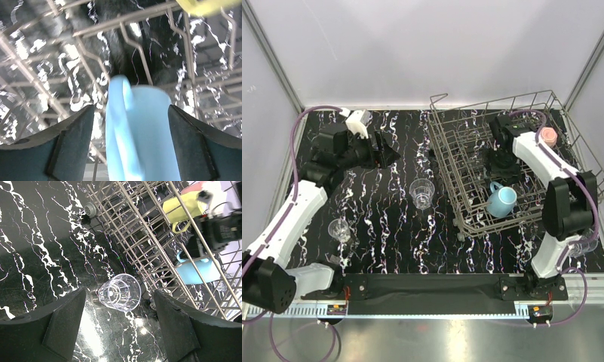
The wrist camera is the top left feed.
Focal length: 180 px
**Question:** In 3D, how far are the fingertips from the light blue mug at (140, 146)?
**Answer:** I'd put it at 1.3 inches.

